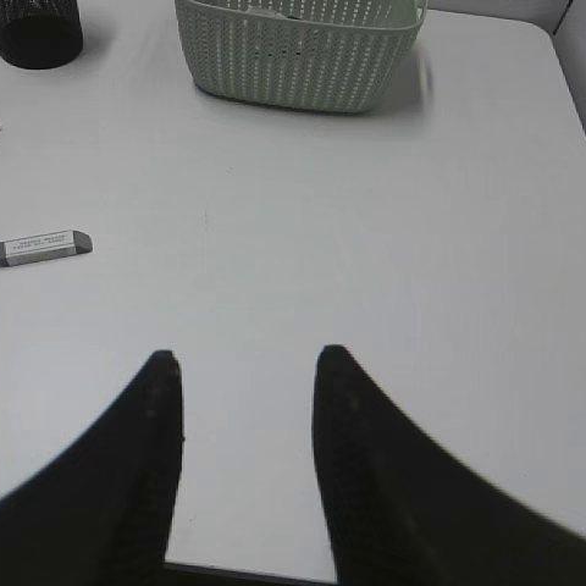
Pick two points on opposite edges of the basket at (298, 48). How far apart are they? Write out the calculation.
Physical size: about 17.4 cm
Opposite edges: (184, 57), (405, 57)
Apparent size = 405 - 184 = 221 px
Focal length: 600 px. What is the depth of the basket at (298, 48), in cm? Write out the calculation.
Depth = focal length * physical size / apparent size = 600 * 17.4 / 221 = 47.2 cm
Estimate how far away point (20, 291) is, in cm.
37.4
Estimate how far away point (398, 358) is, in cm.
36.6
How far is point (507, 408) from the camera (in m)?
0.35
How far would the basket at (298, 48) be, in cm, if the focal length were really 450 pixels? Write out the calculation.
Depth = focal length * physical size / apparent size = 450 * 17.4 / 221 = 35.4 cm
